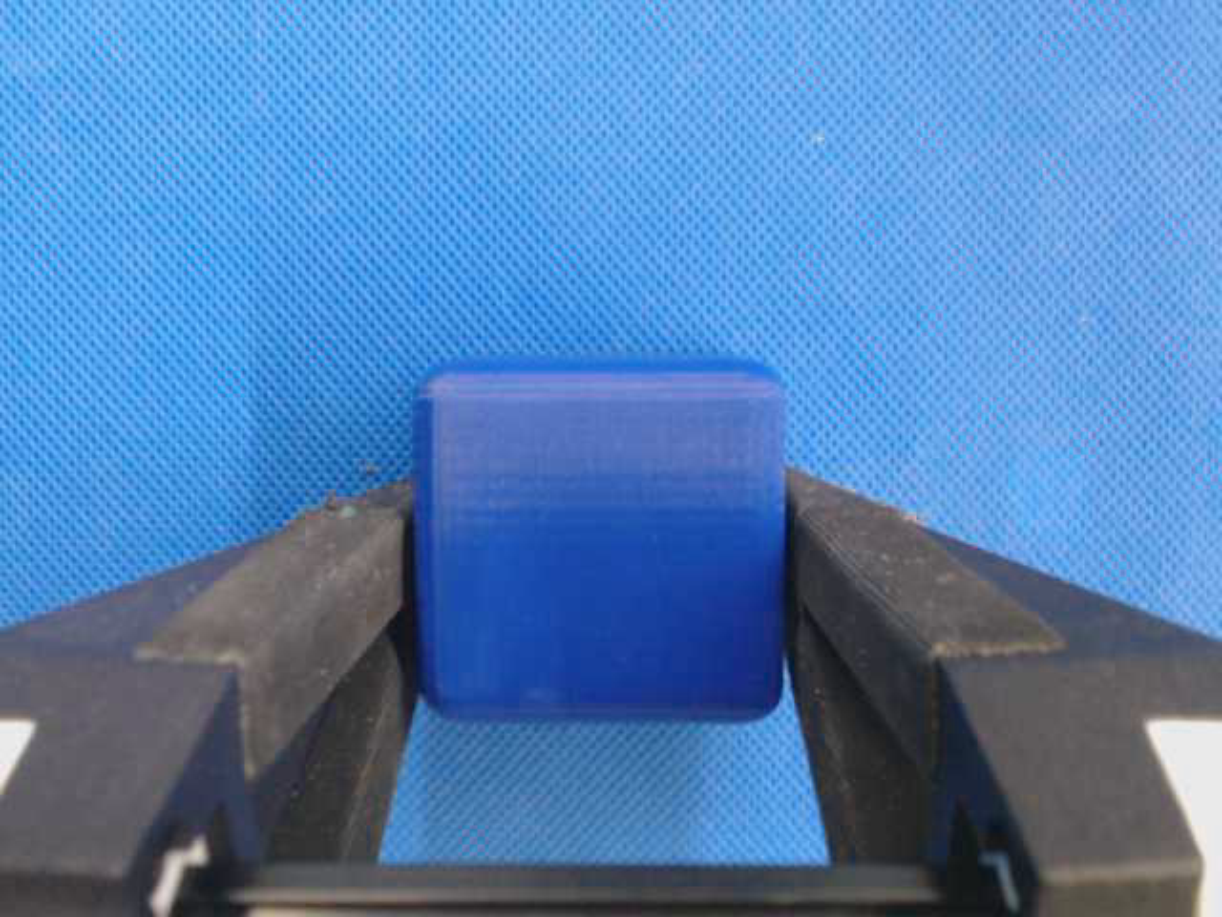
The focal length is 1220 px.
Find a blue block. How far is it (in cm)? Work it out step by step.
Location: (602, 541)
Edge pixels: (417, 539), (785, 539)
Apparent span = 785 - 417 = 368 px
Physical span ≈ 4.2 cm
Distance = focal length · physical span / apparent span = 1220 · 4.2 / 368 = 13.9 cm
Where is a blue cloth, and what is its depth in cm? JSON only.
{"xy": [955, 213], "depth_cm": 17.0}
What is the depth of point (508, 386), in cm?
13.6
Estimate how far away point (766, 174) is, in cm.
17.0
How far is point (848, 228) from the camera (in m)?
0.171
